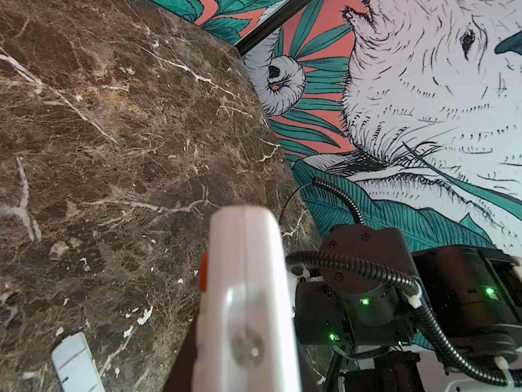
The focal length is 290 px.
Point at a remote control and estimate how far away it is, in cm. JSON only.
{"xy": [245, 288], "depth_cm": 5.4}
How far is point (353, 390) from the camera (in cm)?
6.7
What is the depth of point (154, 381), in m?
0.083
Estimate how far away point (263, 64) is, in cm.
89.0
